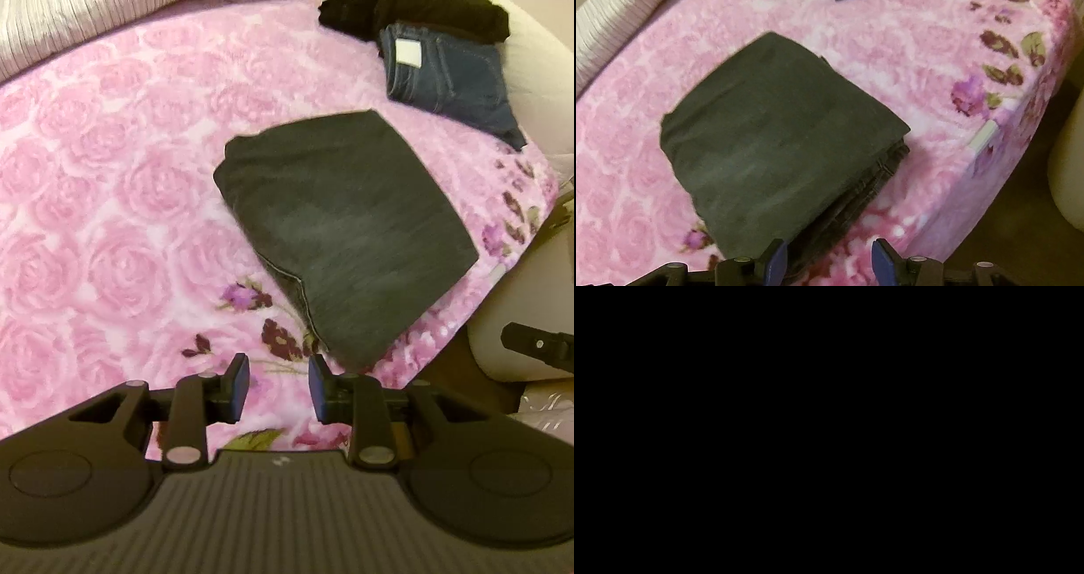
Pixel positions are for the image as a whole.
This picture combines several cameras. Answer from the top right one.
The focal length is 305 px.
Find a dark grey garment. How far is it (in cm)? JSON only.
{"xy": [779, 142], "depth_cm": 32.1}
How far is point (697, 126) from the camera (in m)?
0.36
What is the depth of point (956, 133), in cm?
32.3
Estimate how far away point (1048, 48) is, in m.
0.35
